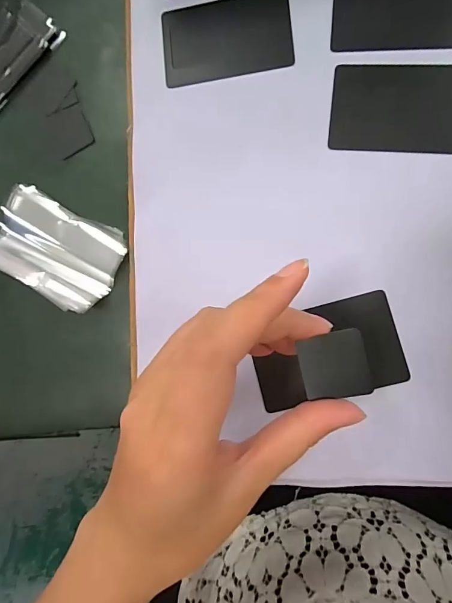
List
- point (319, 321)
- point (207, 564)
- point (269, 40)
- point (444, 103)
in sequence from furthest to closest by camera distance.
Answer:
point (207, 564) → point (269, 40) → point (444, 103) → point (319, 321)

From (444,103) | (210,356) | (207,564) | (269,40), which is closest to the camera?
(210,356)

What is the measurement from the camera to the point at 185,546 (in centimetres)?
15.6

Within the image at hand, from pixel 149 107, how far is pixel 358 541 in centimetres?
35.7

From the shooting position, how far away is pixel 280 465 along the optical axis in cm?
16.1

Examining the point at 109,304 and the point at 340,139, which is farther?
the point at 109,304

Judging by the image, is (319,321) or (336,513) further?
(336,513)

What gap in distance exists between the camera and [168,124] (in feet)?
0.800

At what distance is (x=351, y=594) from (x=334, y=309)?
0.220 m

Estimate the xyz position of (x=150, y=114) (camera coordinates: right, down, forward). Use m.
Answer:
(-0.050, -0.124, 0.246)

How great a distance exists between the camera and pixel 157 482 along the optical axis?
13.6cm

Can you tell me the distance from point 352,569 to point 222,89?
357 mm

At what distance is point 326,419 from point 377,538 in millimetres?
208

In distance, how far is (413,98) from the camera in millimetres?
214

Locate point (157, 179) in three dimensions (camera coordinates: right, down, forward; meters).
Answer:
(-0.043, -0.080, 0.243)

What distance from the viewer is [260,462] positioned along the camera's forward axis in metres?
0.160

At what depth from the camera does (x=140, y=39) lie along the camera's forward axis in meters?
0.249

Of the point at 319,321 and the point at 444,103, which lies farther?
the point at 444,103

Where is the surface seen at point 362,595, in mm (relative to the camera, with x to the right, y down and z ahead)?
(99, 211, 280)

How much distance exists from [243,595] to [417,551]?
0.456 ft

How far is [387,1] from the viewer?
0.710 feet

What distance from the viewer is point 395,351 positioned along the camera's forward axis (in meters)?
0.211

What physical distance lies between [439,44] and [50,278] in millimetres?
294
